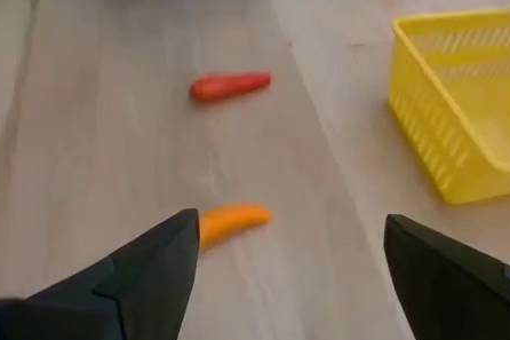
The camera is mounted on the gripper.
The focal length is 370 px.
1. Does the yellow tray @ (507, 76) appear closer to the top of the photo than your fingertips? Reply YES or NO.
YES
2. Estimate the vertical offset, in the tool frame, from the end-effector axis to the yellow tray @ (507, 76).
21 millimeters up
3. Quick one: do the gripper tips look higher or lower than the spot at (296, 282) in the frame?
higher
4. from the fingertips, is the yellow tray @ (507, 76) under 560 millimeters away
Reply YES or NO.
YES
